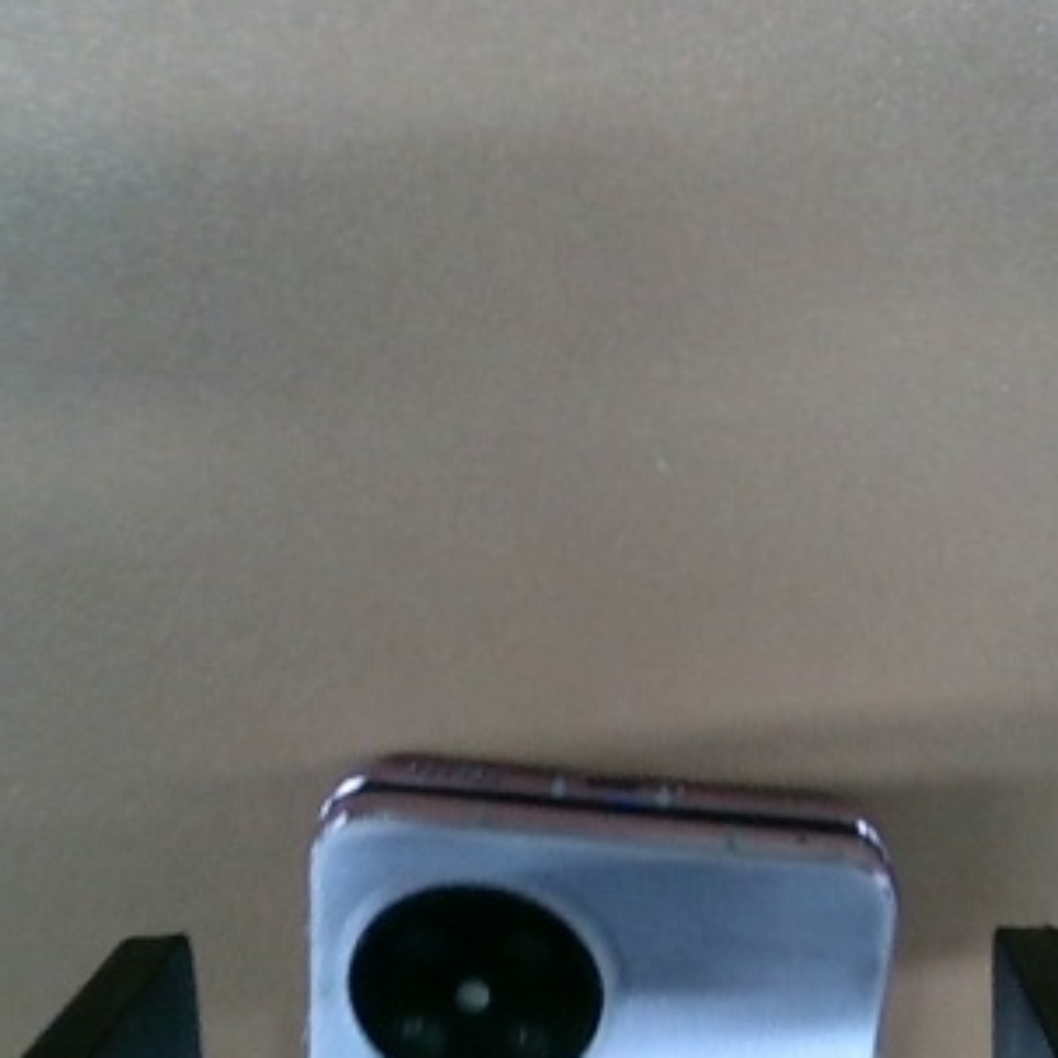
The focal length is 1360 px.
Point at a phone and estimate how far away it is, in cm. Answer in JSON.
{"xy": [602, 989], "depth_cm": 16.7}
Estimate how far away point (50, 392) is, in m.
0.167
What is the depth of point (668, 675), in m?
0.174
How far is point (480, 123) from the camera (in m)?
0.156
